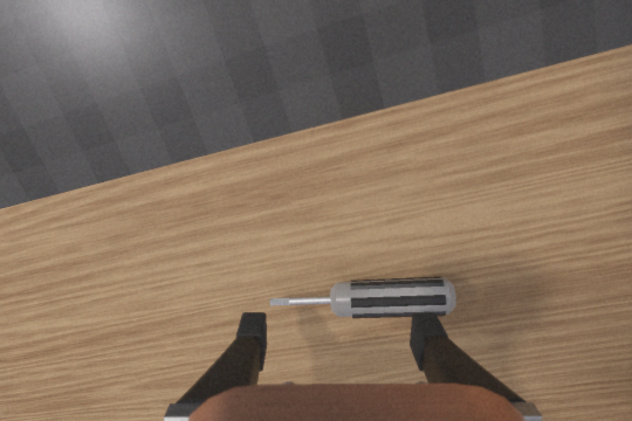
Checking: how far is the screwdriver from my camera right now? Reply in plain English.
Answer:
The range from the camera to the screwdriver is 190 mm.
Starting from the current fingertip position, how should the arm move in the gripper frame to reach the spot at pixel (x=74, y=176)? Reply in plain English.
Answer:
Your fingertips get to the spot at pixel (x=74, y=176) if you move the hand 127 mm to the left, 49 mm up and 58 mm forward.
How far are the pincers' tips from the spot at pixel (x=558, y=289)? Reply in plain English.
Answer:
From the end effector fingertips to the spot at pixel (x=558, y=289) it is 114 mm.
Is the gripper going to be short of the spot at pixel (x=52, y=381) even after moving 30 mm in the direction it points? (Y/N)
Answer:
Y.
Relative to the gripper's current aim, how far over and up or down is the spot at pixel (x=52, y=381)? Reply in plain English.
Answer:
You point straight at the spot at pixel (x=52, y=381) after moving 175 mm to the left and 88 mm down.
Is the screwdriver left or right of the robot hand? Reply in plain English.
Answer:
Measured against the claw, the screwdriver lies right.
